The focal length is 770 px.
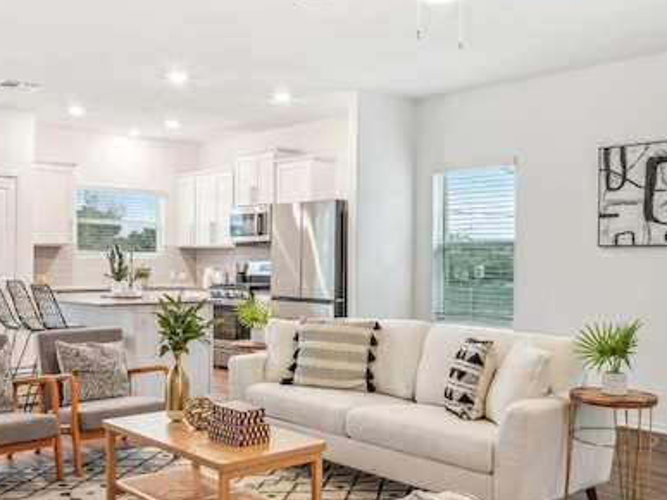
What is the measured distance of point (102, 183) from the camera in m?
9.03

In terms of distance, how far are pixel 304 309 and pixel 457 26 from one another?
3165 millimetres

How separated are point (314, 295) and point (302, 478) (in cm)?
296

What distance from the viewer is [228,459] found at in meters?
3.09

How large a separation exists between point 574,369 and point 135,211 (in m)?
6.81

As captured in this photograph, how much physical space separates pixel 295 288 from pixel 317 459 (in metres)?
4.12

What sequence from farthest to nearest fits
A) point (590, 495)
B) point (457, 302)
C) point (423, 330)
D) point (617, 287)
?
point (457, 302) → point (617, 287) → point (423, 330) → point (590, 495)

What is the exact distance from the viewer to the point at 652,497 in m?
4.13

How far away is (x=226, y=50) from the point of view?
569cm

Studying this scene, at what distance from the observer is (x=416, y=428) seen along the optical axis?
3764 mm

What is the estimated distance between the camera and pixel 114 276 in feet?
22.6

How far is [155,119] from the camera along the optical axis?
27.4 ft

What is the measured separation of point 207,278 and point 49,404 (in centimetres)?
498

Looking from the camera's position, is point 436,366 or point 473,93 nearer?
point 436,366

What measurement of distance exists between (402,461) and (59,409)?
1979mm

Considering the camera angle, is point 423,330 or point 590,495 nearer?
point 590,495

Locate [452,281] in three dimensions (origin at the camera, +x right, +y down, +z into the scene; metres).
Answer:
(1.11, 0.30, 7.22)

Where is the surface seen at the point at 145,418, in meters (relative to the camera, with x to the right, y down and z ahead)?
(-0.96, 0.86, 3.87)

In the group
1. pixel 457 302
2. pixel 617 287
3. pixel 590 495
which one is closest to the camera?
pixel 590 495

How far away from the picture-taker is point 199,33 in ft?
17.2

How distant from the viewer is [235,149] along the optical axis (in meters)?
9.43

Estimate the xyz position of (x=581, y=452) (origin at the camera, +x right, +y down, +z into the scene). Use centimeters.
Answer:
(119, 97, 371)

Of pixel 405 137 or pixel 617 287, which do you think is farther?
pixel 405 137
